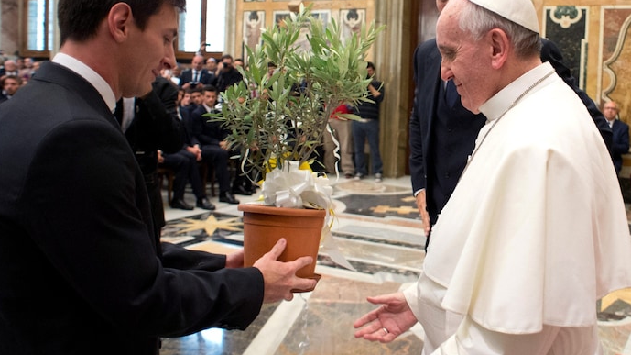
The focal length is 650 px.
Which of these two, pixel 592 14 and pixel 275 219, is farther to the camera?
pixel 592 14

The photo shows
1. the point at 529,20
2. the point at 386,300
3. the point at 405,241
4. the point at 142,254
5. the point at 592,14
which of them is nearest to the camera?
the point at 142,254

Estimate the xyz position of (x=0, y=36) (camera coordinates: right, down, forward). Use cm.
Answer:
(-668, -299, 1354)

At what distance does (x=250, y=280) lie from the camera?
1404mm

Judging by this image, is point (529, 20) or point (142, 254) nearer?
point (142, 254)

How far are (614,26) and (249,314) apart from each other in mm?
9212

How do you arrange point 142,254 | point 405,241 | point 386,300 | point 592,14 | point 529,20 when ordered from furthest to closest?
point 592,14
point 405,241
point 386,300
point 529,20
point 142,254

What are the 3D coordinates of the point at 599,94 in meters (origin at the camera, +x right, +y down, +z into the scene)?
(3.98, -1.16, 9.24)

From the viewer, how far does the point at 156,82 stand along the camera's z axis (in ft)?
12.5

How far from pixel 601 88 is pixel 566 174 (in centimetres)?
882

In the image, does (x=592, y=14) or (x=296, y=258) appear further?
(x=592, y=14)

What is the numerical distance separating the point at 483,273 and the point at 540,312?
0.14m

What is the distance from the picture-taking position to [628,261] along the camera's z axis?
136cm

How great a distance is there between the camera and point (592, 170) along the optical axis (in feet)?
4.27

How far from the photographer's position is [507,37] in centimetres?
143

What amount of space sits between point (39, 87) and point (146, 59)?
8.9 inches

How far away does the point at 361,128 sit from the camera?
10524mm

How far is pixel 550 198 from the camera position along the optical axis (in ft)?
4.12

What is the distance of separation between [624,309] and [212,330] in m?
2.48

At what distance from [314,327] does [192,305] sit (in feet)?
7.64

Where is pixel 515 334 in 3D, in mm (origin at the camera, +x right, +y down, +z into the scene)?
(376, 295, 1246)

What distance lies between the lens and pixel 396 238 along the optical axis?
5.96 m

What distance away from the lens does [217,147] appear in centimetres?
834
